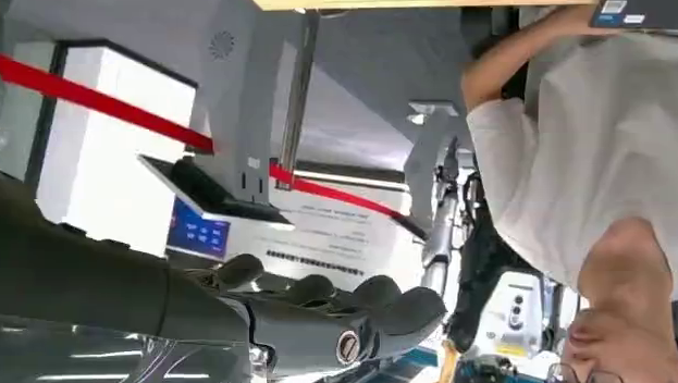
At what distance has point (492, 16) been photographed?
2.776 ft

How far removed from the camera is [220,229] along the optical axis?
9.471 m

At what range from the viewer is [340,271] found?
8.584m

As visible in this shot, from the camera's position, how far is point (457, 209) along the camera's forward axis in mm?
1979
